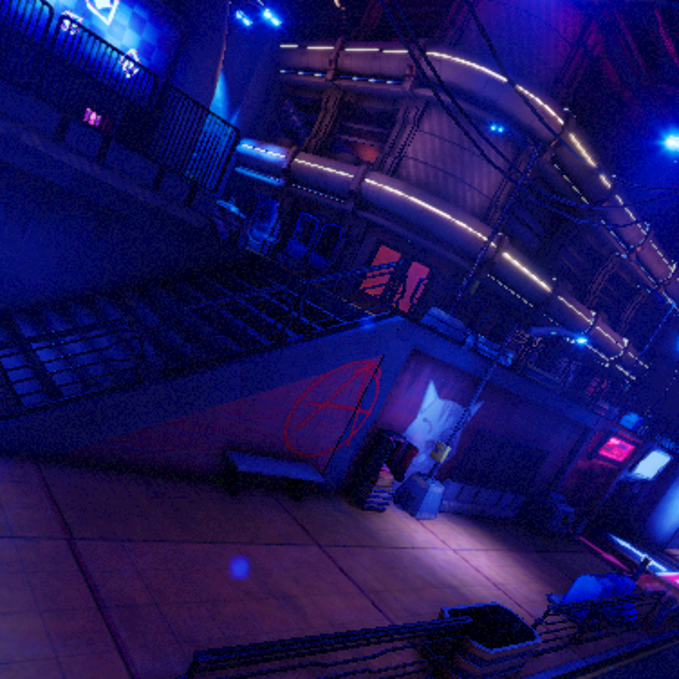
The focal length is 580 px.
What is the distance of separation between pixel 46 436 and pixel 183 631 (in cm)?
426

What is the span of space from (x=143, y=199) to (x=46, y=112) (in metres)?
2.80

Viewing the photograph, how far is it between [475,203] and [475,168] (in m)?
1.19

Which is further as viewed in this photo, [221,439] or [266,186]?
[266,186]

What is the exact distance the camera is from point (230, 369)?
431 inches

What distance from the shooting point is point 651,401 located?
119 feet

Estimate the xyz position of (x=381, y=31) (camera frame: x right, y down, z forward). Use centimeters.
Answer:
(168, -1259, 2670)

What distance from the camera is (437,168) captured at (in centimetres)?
2290

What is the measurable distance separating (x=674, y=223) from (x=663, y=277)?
299 cm

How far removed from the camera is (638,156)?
29.0 metres

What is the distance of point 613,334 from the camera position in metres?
32.2

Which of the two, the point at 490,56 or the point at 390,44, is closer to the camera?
the point at 490,56

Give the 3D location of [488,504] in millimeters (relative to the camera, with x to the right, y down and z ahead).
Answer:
(4986, 5641, 19049)

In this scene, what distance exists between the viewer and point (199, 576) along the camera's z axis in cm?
803

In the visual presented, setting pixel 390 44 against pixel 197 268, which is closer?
pixel 197 268

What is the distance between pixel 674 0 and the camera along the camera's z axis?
9225 mm

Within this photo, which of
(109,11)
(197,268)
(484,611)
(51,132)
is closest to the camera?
(484,611)

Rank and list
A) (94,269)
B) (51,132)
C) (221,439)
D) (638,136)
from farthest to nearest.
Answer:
1. (638,136)
2. (94,269)
3. (51,132)
4. (221,439)

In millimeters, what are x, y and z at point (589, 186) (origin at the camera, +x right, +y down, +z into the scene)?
(10186, -5986, 25522)

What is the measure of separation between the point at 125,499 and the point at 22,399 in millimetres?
3028

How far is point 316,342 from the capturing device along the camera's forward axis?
12058mm

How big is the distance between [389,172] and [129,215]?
1135cm

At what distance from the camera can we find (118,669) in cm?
568
